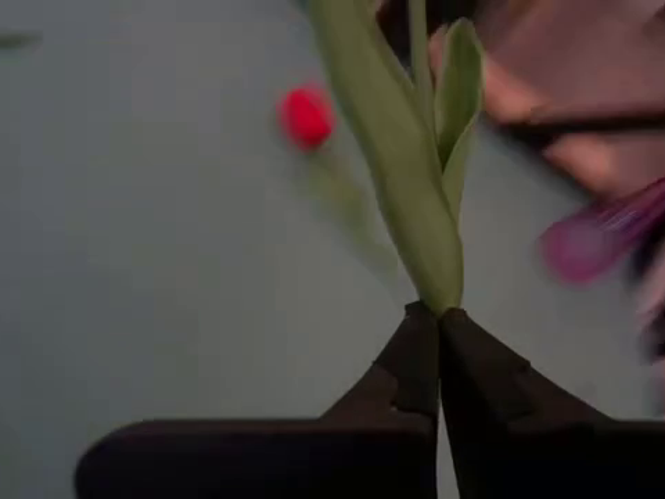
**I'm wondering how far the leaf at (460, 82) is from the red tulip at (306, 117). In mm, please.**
253

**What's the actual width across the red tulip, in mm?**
39

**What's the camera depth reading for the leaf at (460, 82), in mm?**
118

